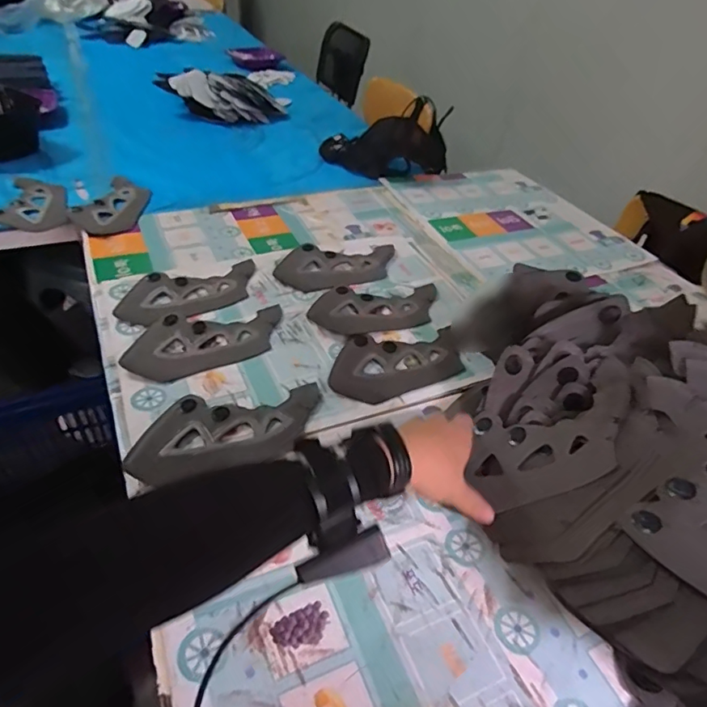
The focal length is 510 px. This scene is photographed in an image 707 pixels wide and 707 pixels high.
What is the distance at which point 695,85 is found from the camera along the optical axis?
1875 mm

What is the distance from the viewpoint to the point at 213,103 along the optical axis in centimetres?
136.7

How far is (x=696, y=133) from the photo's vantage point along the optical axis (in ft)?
6.312

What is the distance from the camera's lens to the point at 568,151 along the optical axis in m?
2.120

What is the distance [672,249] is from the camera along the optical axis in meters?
1.344

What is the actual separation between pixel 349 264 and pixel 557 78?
65.21 inches

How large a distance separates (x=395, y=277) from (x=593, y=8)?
5.545ft

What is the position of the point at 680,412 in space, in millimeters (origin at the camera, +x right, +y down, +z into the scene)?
(317, 58, 492)

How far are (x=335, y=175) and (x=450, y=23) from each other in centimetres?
118.6

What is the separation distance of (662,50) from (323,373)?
201.1 centimetres

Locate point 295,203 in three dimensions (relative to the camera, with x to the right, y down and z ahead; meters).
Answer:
(-0.122, -0.317, 1.074)

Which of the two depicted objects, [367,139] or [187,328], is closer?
[187,328]

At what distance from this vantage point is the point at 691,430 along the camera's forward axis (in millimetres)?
476

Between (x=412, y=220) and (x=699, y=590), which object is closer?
(x=699, y=590)

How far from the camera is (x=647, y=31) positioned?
6.051 feet

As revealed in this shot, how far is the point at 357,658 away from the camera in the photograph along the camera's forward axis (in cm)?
43.0

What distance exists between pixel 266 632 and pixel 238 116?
4.482 feet

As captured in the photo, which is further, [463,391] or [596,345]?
[463,391]

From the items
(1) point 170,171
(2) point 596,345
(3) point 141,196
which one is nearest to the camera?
(2) point 596,345

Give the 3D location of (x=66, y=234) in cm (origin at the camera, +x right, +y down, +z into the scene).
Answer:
(-54.8, -22.6, 97.1)

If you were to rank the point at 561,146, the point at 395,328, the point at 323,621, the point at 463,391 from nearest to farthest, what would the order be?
the point at 323,621
the point at 463,391
the point at 395,328
the point at 561,146

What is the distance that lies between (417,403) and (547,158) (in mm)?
1884

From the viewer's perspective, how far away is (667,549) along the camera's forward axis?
413mm
